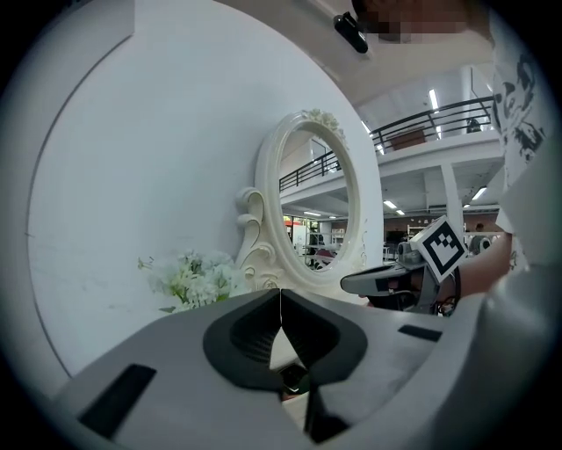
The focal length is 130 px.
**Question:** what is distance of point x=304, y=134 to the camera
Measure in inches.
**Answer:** 17.3

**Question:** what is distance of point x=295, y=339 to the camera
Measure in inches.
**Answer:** 3.3

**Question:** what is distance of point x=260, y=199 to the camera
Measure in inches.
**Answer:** 11.8

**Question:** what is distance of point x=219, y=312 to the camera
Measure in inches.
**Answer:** 2.7

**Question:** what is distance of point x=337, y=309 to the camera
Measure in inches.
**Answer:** 2.8

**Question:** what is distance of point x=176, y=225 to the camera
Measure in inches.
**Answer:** 9.7

